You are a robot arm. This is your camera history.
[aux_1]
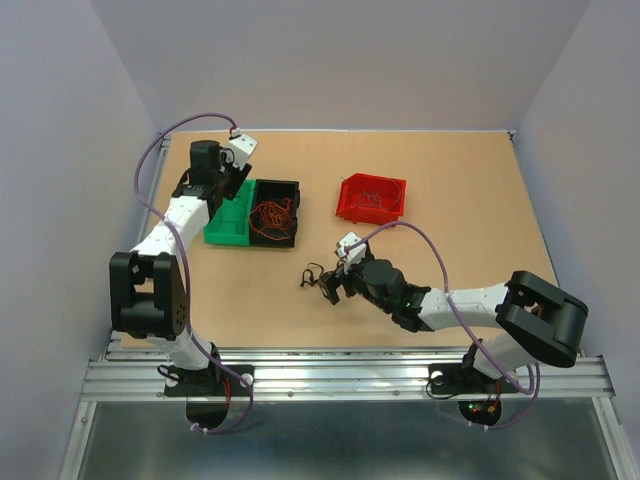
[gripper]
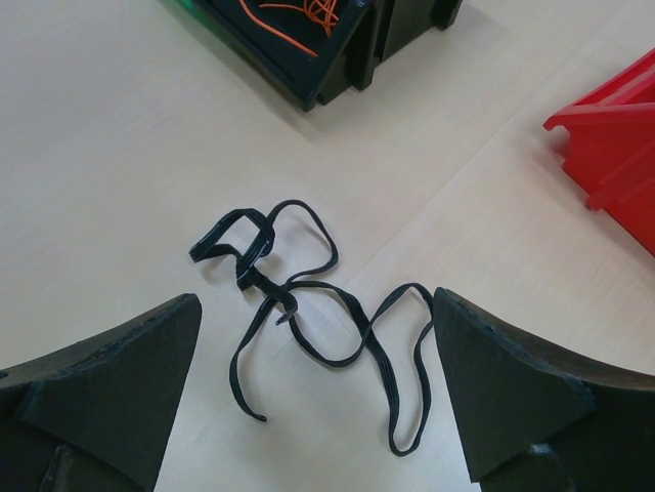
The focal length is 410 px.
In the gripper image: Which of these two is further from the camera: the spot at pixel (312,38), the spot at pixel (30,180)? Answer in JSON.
{"answer": "spot at pixel (312,38)"}
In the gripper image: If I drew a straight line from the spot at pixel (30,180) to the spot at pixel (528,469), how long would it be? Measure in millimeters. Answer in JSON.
{"answer_mm": 299}
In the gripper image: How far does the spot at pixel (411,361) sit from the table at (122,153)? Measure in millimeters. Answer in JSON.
{"answer_mm": 220}
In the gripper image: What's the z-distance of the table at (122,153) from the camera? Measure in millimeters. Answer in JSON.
{"answer_mm": 261}
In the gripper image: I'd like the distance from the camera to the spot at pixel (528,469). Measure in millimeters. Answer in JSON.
{"answer_mm": 79}
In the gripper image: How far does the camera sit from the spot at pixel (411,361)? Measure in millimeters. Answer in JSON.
{"answer_mm": 219}
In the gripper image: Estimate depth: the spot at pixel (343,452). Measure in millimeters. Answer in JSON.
{"answer_mm": 202}
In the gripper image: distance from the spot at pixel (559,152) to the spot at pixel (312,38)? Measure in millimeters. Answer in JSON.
{"answer_mm": 191}
